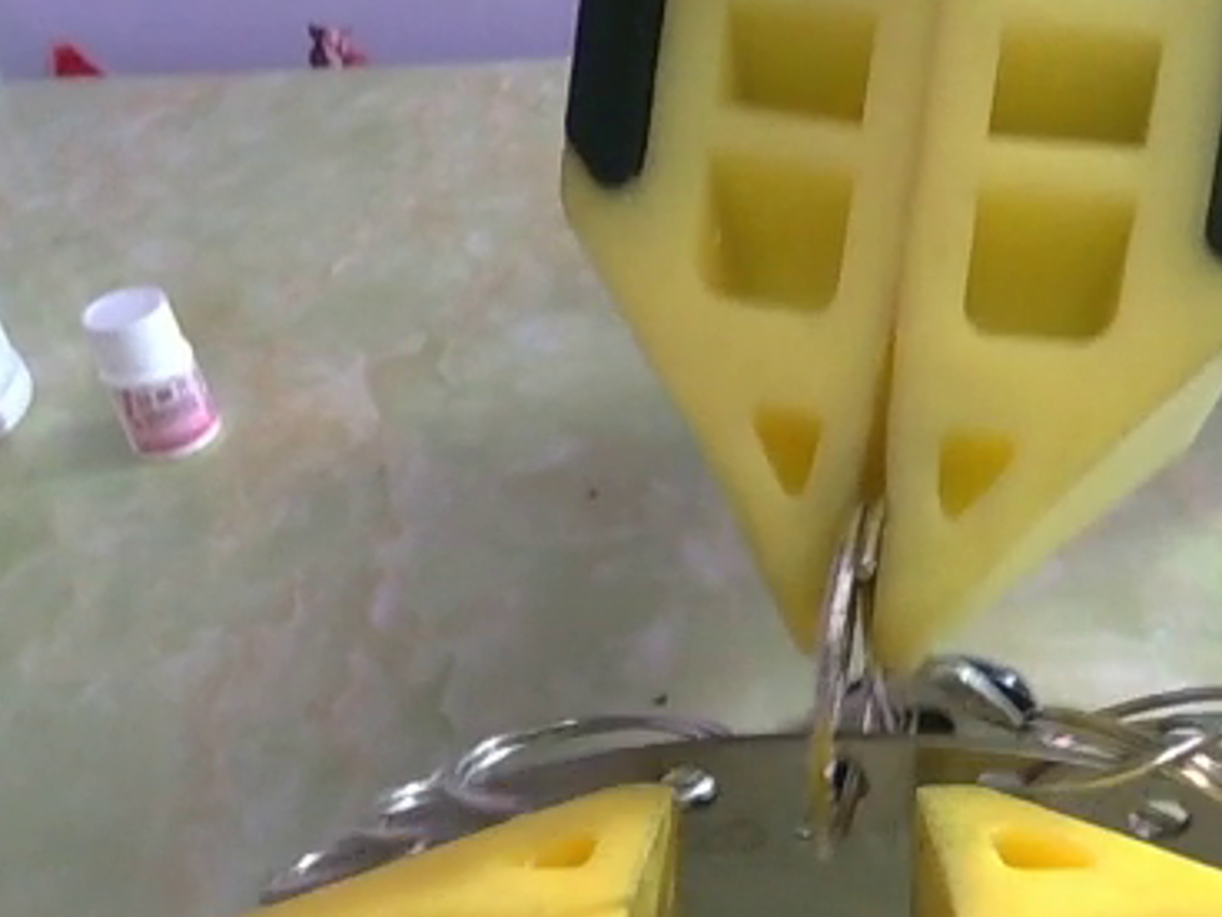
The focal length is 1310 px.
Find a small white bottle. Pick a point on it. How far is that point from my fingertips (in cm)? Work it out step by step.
Where the fingertips would meet: pixel (792, 769), depth ~ 9.5 cm
Small white bottle: pixel (137, 347), depth ~ 40.0 cm
Forward = object depth - fingertip depth = 40.0 - 9.5 = 30.5 cm
Right of the fingertips ~ -19.8 cm
Down from the fingertips ~ -3.4 cm
Total distance = sqrt(forward**2 + right**2 + down**2) = sqrt(30.5**2 + (-19.8)**2 + (-3.4)**2) = 36.5 cm
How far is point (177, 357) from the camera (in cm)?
41.1
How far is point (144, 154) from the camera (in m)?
0.634
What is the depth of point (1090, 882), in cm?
7.5
